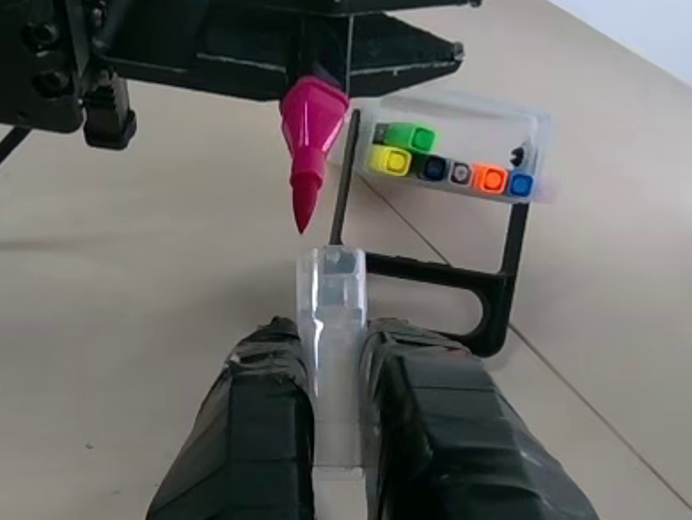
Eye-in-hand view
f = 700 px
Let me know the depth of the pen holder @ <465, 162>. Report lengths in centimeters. That's 28.6 cm.
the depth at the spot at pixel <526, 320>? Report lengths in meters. Roughly 0.334 m from the viewpoint.
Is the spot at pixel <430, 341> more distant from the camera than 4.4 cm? Yes
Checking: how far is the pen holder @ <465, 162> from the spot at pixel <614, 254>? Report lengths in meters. Straight line: 0.147 m.
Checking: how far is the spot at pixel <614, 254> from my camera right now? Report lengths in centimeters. Its depth is about 39.3 cm.
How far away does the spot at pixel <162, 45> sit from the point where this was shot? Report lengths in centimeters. Roughly 13.9 cm from the viewpoint.
